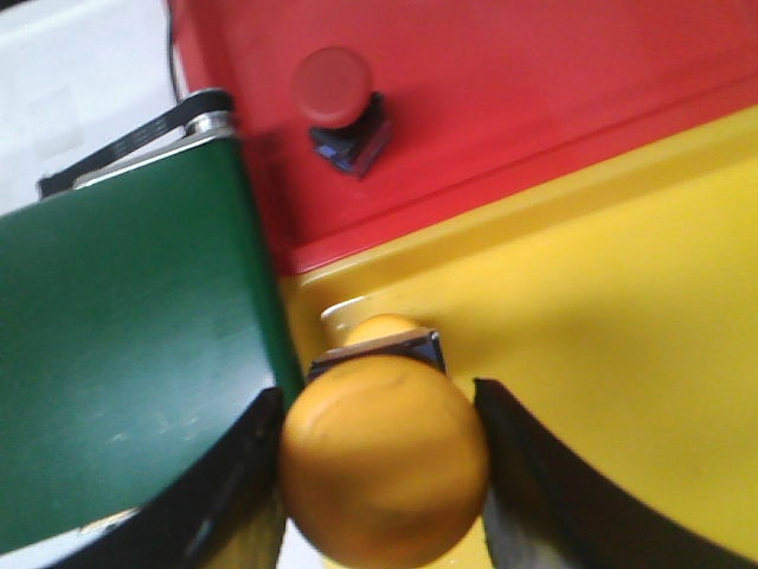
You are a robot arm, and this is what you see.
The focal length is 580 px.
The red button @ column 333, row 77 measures 0.037 m across.
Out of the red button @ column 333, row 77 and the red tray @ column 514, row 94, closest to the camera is the red button.
